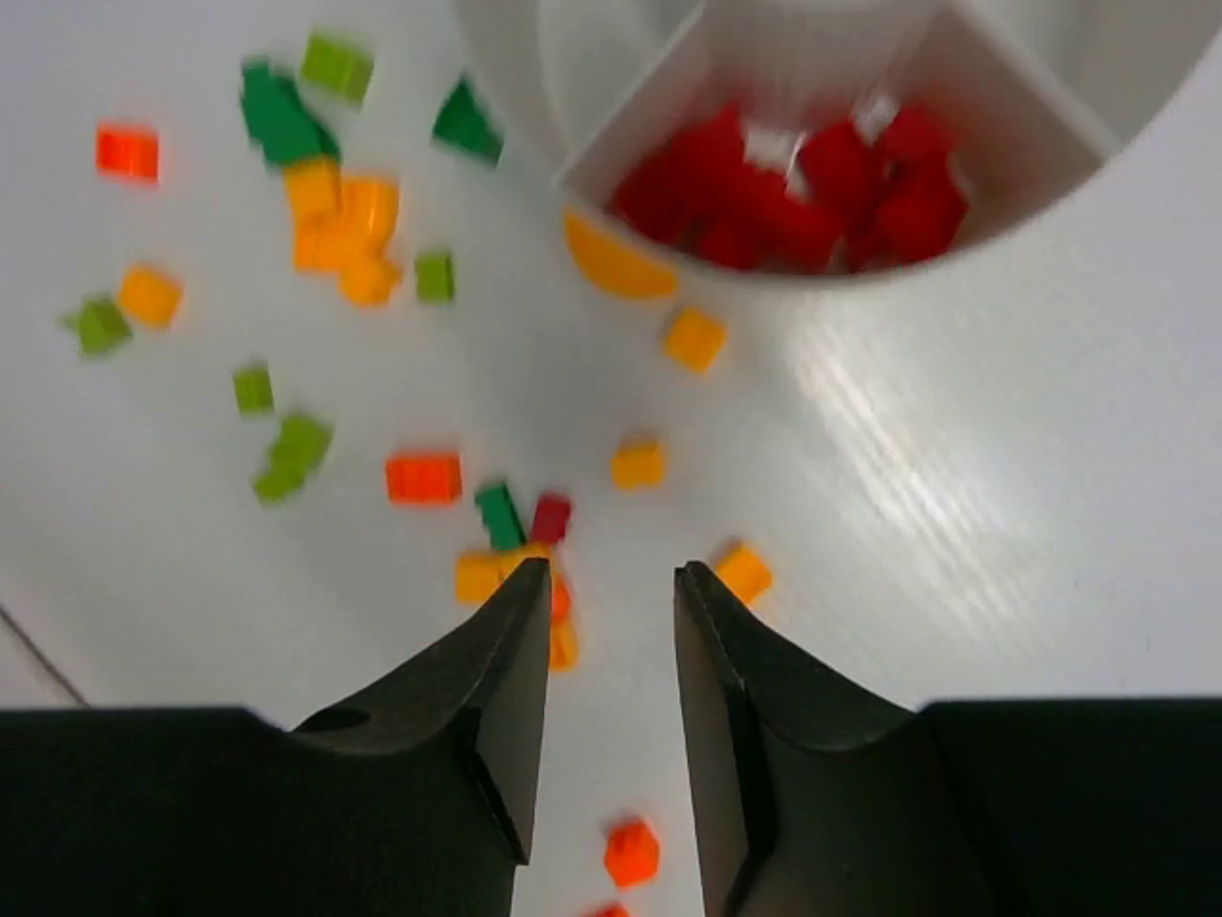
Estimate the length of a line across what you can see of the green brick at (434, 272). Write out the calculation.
Actual size ≈ 1.7 cm
Edge pixels: (434, 251), (434, 302)
Size in the image = 302 - 251 = 51 px
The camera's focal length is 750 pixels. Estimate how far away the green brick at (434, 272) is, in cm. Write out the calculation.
Depth = focal length × actual size / size in the image = 750 × 1.7 / 51 = 25.0 cm
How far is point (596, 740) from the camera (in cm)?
27.5
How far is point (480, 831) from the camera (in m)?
0.08
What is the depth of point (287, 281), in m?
0.26
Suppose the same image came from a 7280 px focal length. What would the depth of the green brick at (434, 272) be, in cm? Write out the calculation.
Depth = focal length × actual size / size in the image = 7280 × 1.7 / 51 = 242.7 cm
